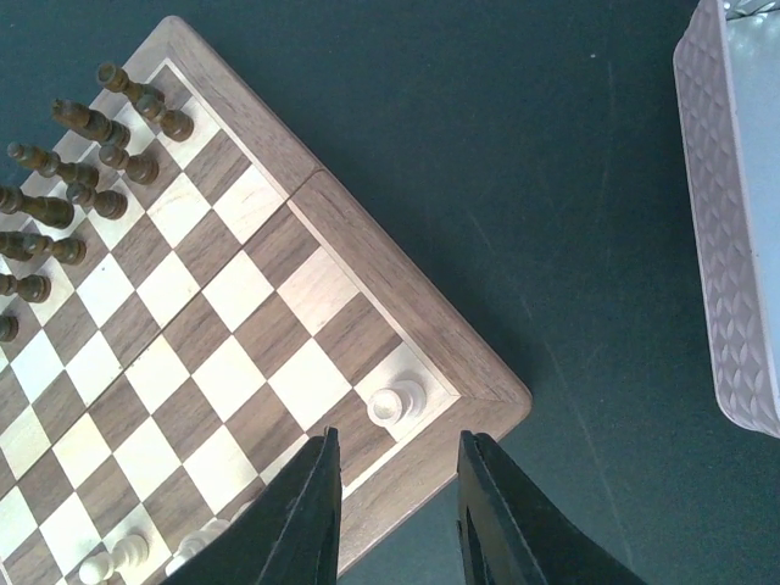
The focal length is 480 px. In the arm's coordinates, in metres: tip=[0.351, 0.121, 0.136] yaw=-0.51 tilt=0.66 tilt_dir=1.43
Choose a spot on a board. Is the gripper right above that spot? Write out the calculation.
Board: pixel (232, 319)
Where the gripper would land: (466, 413)
Offset right in the image ≈ -0.111 m
Offset up in the image ≈ 0.041 m
Image right, in the arm's axes = (cos(yaw), sin(yaw)) = (cos(-0.51), sin(-0.51)) = (0.873, -0.488)
Image up, in the arm's axes = (-sin(yaw), cos(yaw)) = (0.488, 0.873)
Move = offset right × image right + offset up × image up = -0.111 × (0.873, -0.488) + 0.041 × (0.488, 0.873) = (-0.077, 0.090) m
Target = tip + move = (0.351, 0.121) + (-0.077, 0.090) = (0.274, 0.211) m
Distance to move = √((-0.077)² + 0.090²) = 0.118 m
Lined up (within 0.02 m)? 0.118 ≥ 0.02, so no
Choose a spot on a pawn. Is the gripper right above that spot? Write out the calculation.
Pawn: pixel (141, 170)
Where the gripper would land: (466, 413)
Offset right in the image ≈ -0.164 m
Offset up in the image ≈ 0.121 m
Image right, in the arm's axes = (cos(yaw), sin(yaw)) = (cos(-0.51), sin(-0.51)) = (0.873, -0.488)
Image up, in the arm's axes = (-sin(yaw), cos(yaw)) = (0.488, 0.873)
Move = offset right × image right + offset up × image up = -0.164 × (0.873, -0.488) + 0.121 × (0.488, 0.873) = (-0.084, 0.186) m
Target = tip + move = (0.351, 0.121) + (-0.084, 0.186) = (0.267, 0.307) m
Distance to move = √((-0.084)² + 0.186²) = 0.204 m
Lined up (within 0.02 m)? 0.204 ≥ 0.02, so no
